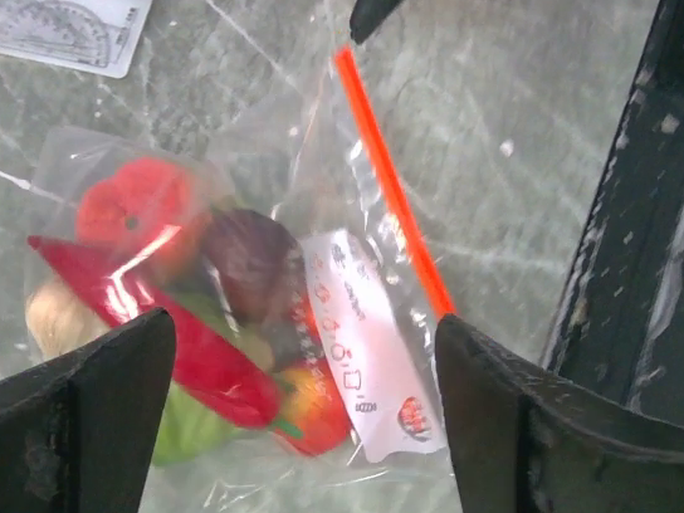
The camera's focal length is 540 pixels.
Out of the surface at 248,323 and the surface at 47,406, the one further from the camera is the surface at 248,323.
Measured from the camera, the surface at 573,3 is 17.5 in away.
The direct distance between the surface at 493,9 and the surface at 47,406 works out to 17.8 in.
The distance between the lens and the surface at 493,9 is 17.2 in.
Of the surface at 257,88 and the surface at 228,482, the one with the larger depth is the surface at 257,88.
